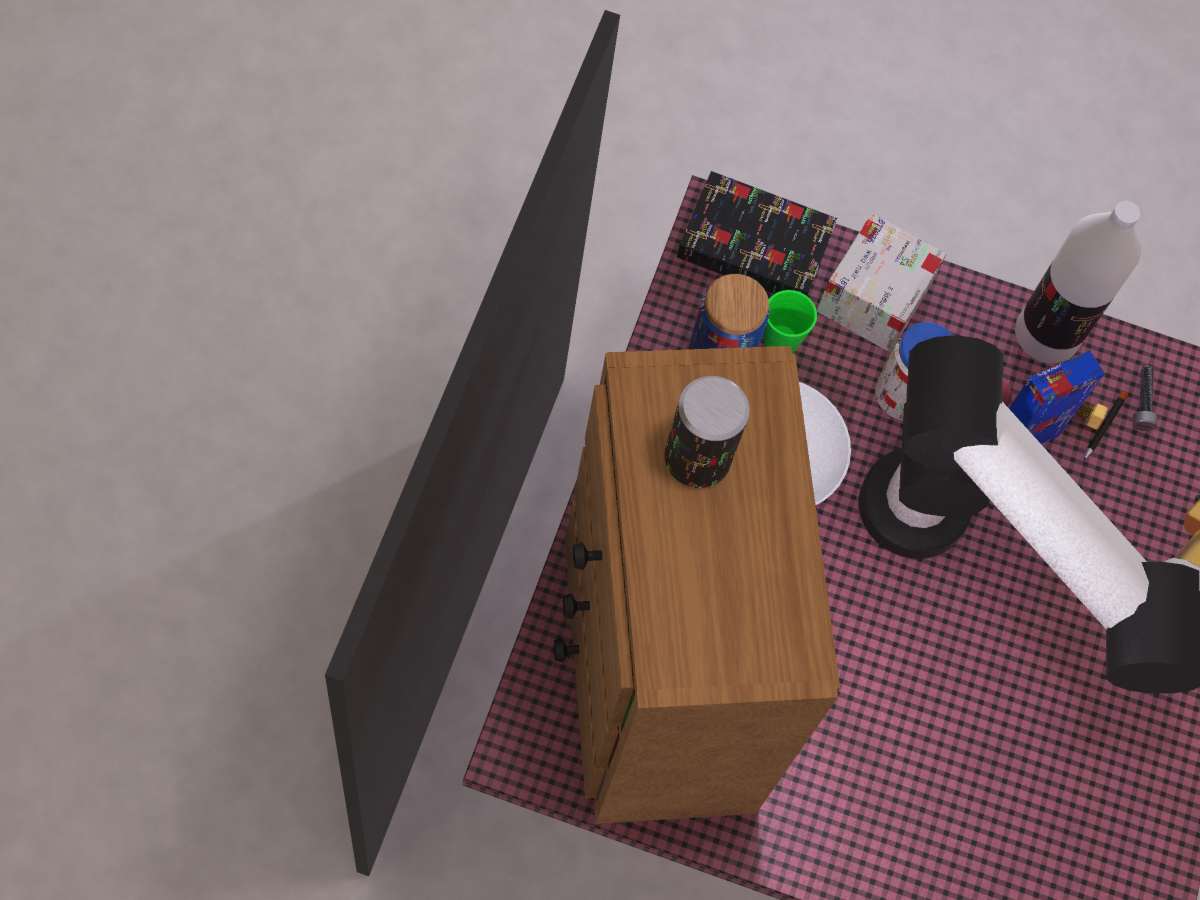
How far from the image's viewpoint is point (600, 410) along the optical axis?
6.236ft

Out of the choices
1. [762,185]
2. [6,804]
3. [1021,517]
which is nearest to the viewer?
[1021,517]

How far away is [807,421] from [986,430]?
1.264 feet

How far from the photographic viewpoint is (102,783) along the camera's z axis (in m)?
2.920

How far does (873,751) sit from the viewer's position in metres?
2.261

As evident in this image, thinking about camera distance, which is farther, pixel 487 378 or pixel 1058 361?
pixel 1058 361

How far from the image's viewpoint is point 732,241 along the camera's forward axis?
2487 millimetres

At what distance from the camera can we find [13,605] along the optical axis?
3.020 meters

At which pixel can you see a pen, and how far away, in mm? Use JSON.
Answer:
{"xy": [1106, 423], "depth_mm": 2453}

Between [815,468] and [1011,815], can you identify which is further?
[815,468]

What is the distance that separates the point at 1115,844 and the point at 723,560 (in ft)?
2.404

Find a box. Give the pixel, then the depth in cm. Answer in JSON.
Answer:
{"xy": [1056, 396], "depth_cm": 226.6}

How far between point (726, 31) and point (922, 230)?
0.538 m

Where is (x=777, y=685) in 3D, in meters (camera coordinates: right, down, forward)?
(0.166, 0.220, 1.781)

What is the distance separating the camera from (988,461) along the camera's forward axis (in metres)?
2.074

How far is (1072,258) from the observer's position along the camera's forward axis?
2294 mm

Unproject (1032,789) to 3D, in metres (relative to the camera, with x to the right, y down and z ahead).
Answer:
(0.512, 0.402, 2.259)

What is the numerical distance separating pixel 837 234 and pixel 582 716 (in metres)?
0.771

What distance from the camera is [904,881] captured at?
2.202 metres
